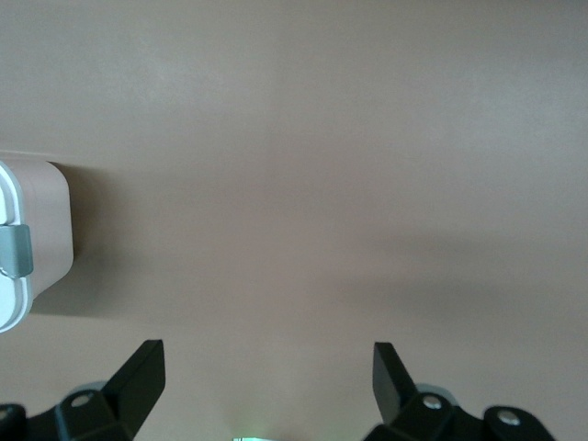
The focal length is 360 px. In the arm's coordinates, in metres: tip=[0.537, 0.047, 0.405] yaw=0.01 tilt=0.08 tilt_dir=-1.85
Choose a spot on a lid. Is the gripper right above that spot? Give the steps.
Lid: pixel (15, 233)
Where the gripper would land: (292, 210)
Error right in the picture ≈ -0.321 m
Error up in the picture ≈ 0.002 m
Picture right, in the arm's axes = (cos(yaw), sin(yaw)) = (cos(0.01), sin(0.01)) = (1.000, 0.010)
Picture up, in the arm's axes = (-sin(yaw), cos(yaw)) = (-0.010, 1.000)
Move = error right · picture right + error up · picture up = -0.321 · (1.000, 0.010) + 0.002 · (-0.010, 1.000) = (-0.321, -0.001) m
Goal = tip + move = (0.537, 0.047) + (-0.321, -0.001) = (0.216, 0.046) m
Length of the move = √((-0.321)² + (-0.001)²) = 0.321 m
Lined up (within 0.02 m)? 0.321 ≥ 0.02, so no
